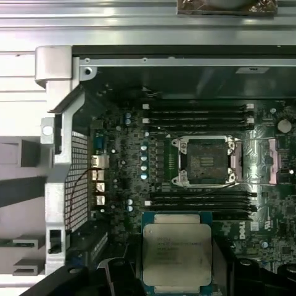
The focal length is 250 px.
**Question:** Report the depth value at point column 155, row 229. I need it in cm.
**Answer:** about 15.2 centimetres

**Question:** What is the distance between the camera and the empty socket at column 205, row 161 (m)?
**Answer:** about 0.351 metres

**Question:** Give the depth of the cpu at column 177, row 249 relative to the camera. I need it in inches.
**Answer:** about 5.9 inches

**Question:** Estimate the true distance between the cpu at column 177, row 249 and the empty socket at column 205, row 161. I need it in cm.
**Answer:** about 21.6 centimetres

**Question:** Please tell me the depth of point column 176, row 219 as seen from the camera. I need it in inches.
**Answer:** about 6.1 inches

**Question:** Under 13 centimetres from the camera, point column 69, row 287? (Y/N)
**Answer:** Y

